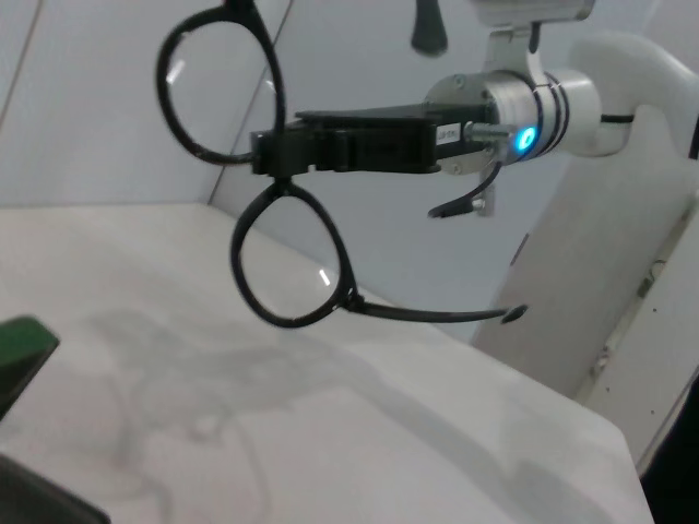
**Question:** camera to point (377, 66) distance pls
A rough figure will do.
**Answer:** 82 cm

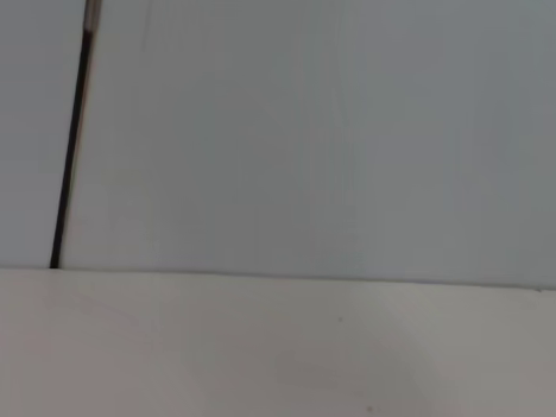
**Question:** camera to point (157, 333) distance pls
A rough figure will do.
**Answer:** 31 cm

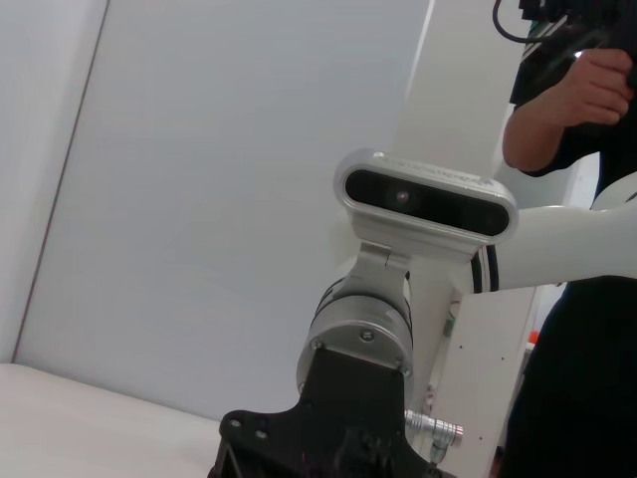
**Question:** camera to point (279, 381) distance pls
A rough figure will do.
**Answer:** 76 cm

